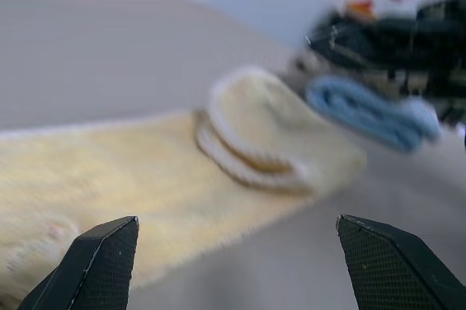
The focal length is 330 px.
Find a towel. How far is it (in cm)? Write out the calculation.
Location: (400, 124)
Edges: (310, 83), (438, 136)
Span in pixels = sqrt((438 - 310)^2 + (136 - 83)^2) = 139 px
True span: about 16.4 cm
Distance = focal length * true span / span in pixels = 330 * 16.4 / 139 = 38.9 cm
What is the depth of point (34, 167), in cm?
17.5
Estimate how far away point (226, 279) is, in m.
0.157
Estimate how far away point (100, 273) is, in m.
0.072
